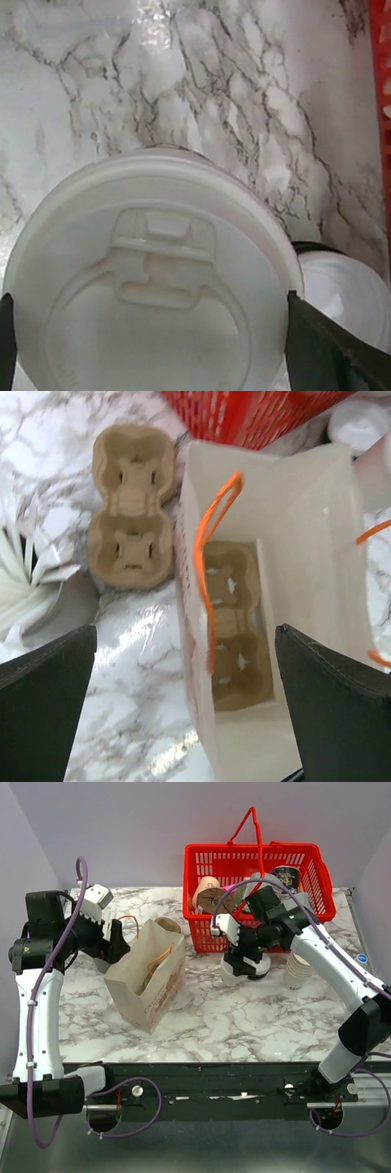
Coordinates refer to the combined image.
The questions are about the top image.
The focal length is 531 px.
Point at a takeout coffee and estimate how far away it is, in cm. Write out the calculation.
Pixel: (150, 321)
Edge pixels: (29, 221), (275, 374)
Span in the image = √((275 - 29)² + (374 - 221)²) = 290 px
Physical span ≈ 8.0 cm
Depth = focal length × physical span / span in the image = 531 × 8.0 / 290 = 14.6 cm
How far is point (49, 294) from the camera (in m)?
0.142
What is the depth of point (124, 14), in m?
0.301
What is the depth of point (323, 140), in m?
0.329
